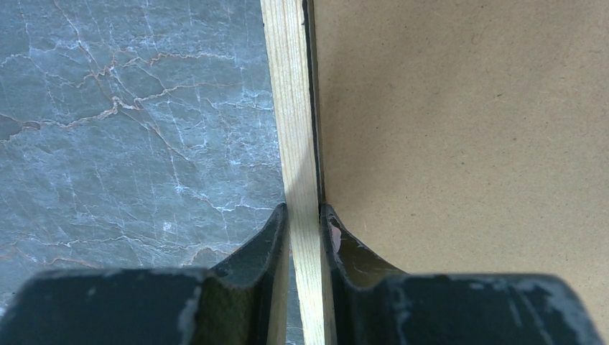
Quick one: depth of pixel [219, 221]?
approx. 179 millimetres

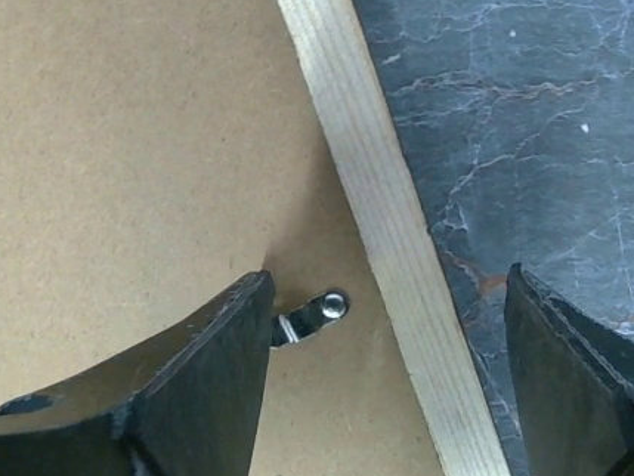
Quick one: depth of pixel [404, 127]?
approx. 154 millimetres

